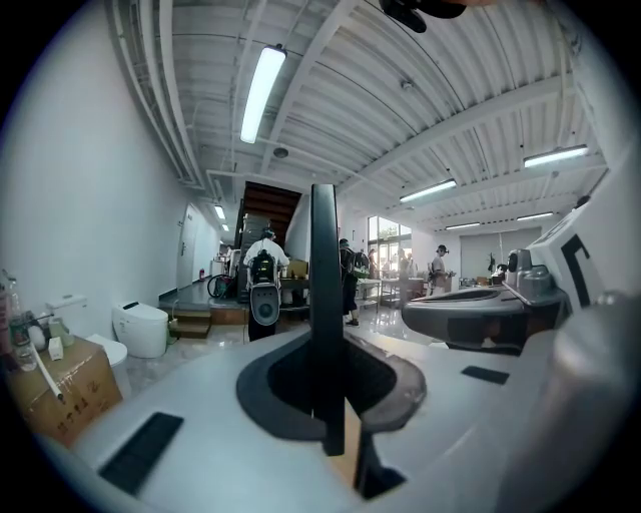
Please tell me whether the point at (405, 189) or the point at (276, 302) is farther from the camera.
The point at (405, 189) is the farther one.
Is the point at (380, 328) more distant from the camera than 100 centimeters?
yes
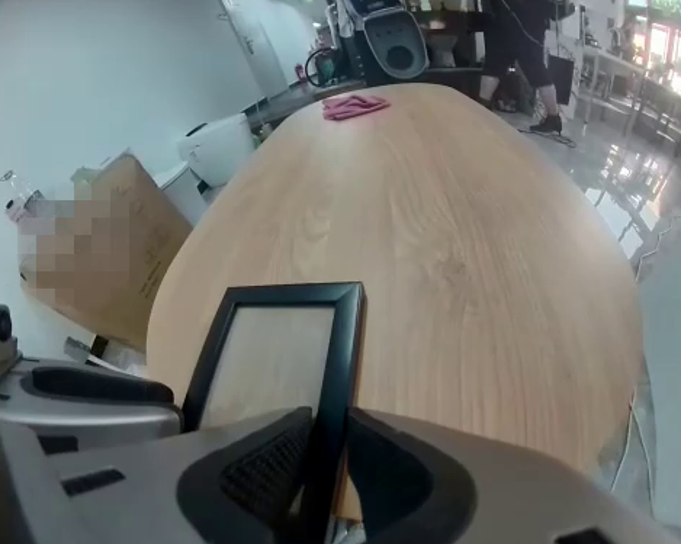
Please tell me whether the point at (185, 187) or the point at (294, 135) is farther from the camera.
The point at (185, 187) is the farther one.
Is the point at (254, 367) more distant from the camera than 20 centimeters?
no
